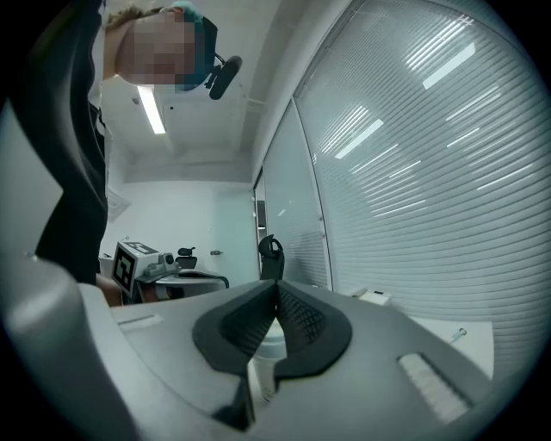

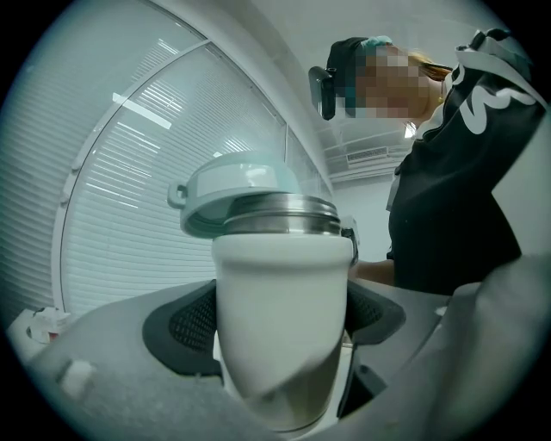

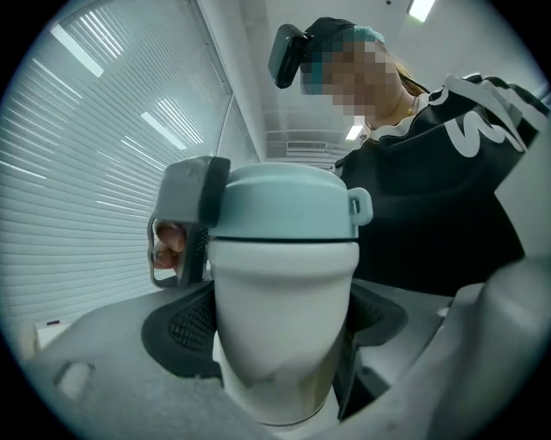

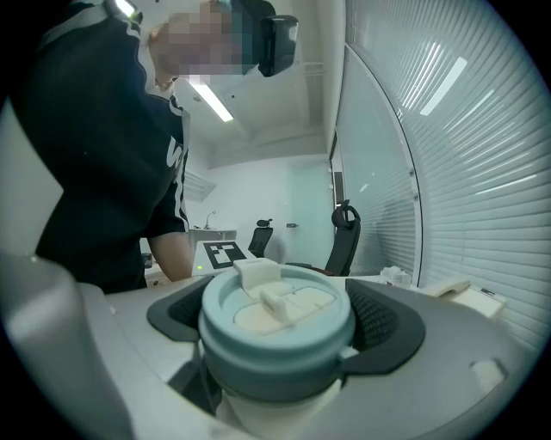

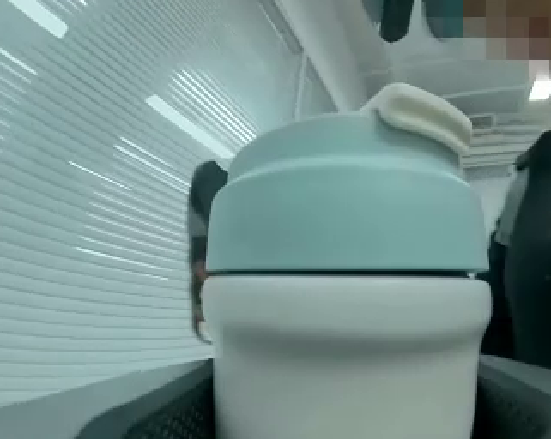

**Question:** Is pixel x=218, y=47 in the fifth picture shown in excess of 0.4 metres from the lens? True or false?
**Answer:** true

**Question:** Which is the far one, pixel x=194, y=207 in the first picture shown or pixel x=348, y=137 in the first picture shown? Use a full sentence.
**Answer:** As for pixel x=194, y=207 in the first picture shown and pixel x=348, y=137 in the first picture shown, the farther away is pixel x=194, y=207 in the first picture shown.

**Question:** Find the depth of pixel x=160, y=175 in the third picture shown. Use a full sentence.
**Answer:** In camera coordinates, pixel x=160, y=175 in the third picture shown has a depth of 0.44 metres.

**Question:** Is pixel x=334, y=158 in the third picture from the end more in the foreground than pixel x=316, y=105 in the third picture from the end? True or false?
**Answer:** false

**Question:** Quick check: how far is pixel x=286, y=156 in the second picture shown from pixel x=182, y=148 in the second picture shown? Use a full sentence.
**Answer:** Going straight from pixel x=286, y=156 in the second picture shown to pixel x=182, y=148 in the second picture shown covers 0.93 metres.

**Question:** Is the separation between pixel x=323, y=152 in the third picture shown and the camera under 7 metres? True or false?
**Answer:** true

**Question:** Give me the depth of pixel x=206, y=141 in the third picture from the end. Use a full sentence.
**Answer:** The range from the camera to pixel x=206, y=141 in the third picture from the end is 0.73 metres.

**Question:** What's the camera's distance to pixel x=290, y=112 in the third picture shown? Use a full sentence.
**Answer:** Pixel x=290, y=112 in the third picture shown has a depth from the camera of 2.06 metres.

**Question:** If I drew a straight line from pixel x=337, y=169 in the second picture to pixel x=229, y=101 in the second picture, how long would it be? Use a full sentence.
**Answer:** The segment joining pixel x=337, y=169 in the second picture and pixel x=229, y=101 in the second picture has a length of 2.95 metres.

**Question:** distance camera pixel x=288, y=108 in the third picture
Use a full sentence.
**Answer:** The estimated depth of pixel x=288, y=108 in the third picture from the camera is 1.97 metres.

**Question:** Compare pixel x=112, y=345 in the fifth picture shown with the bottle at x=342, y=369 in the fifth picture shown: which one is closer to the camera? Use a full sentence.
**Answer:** Measured from the camera, the closer of pixel x=112, y=345 in the fifth picture shown and the bottle at x=342, y=369 in the fifth picture shown is the bottle at x=342, y=369 in the fifth picture shown.

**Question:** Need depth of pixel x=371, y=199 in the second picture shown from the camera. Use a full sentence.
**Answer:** Looking through the camera, pixel x=371, y=199 in the second picture shown is about 2.57 metres away.

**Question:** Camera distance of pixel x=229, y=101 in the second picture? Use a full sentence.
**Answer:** The range from the camera to pixel x=229, y=101 in the second picture is 0.63 metres.

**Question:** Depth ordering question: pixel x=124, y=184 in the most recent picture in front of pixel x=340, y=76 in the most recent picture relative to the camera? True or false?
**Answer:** true

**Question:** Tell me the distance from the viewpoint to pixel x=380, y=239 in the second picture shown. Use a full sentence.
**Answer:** From where the picture was taken, pixel x=380, y=239 in the second picture shown is about 2.24 metres away.

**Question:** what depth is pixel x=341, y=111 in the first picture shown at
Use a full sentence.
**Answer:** Relative to the camera, pixel x=341, y=111 in the first picture shown sits at a depth of 0.53 metres.

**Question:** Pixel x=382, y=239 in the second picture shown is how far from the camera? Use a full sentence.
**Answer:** Pixel x=382, y=239 in the second picture shown appears at a camera distance of 2.22 metres.

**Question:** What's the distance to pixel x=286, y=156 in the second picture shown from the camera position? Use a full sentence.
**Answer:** As far as I can tell, pixel x=286, y=156 in the second picture shown is 1.17 metres from the camera.

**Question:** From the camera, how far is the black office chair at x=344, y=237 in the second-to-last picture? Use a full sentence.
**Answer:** The black office chair at x=344, y=237 in the second-to-last picture sits 0.73 metres from the camera.

